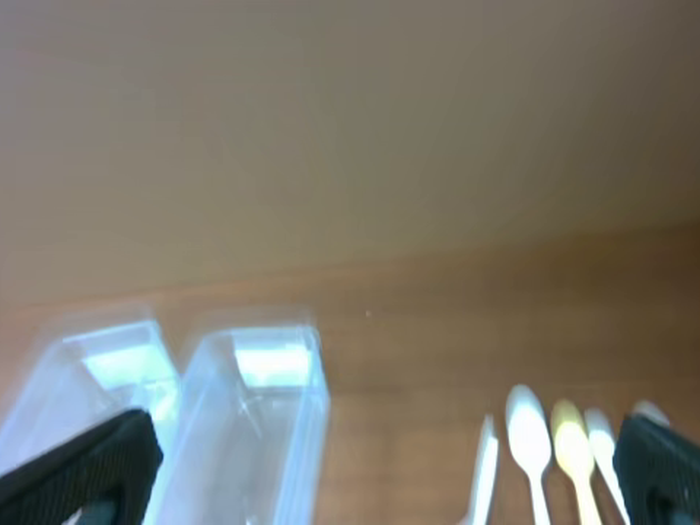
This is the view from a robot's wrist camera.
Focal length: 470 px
Prompt: Which direction, left or right, would a camera pan that heads toward the white spoon at 527,429?
Response: right

Prompt: Does the white spoon at 527,429 lie within pixel columns width / 2 to width?
Response: yes

Prompt: Would you need to add to the thin white utensil at 572,445's x-coordinate to reach the centre's x?
Response: no

